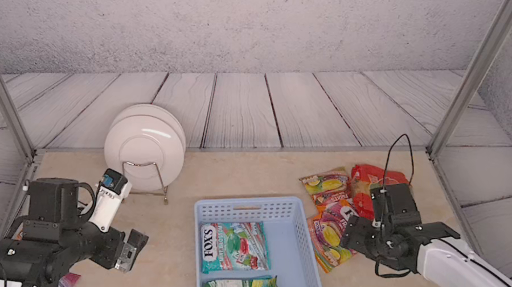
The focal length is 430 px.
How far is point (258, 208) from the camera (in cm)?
103.8
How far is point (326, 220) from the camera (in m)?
1.04
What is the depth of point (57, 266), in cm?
52.8
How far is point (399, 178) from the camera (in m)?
1.10
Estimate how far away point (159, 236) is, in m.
1.05
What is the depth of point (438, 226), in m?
0.65
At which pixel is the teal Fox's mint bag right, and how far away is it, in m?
(234, 245), 1.003 m
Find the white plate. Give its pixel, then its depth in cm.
(146, 142), 102.9 cm
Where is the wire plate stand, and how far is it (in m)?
(164, 192), 1.106 m
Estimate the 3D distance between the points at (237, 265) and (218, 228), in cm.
10.7
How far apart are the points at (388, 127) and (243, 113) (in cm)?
41.7
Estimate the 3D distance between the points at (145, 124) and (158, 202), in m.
0.20
